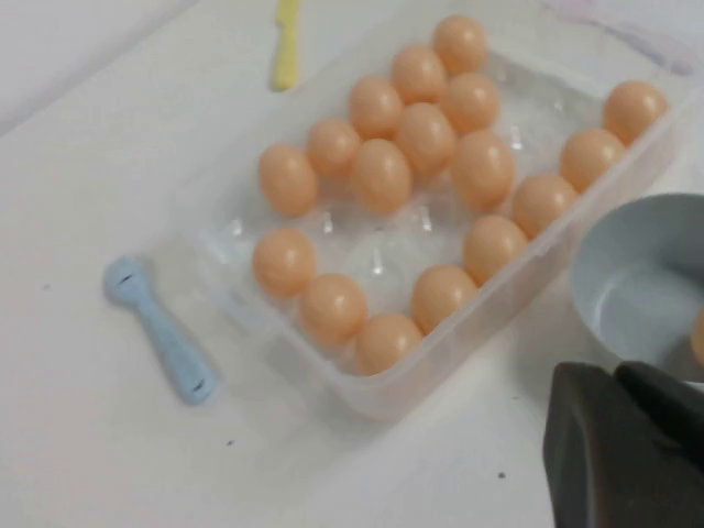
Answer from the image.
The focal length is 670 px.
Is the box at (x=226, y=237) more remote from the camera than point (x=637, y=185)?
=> yes
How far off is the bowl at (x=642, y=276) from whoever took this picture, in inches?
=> Close to 16.4 inches.
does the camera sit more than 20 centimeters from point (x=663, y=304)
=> yes
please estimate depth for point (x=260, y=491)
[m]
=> I'd say 0.405 meters.
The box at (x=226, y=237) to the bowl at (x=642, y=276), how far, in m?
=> Around 0.301 meters.
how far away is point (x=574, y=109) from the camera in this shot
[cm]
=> It's 51.0 centimeters away.
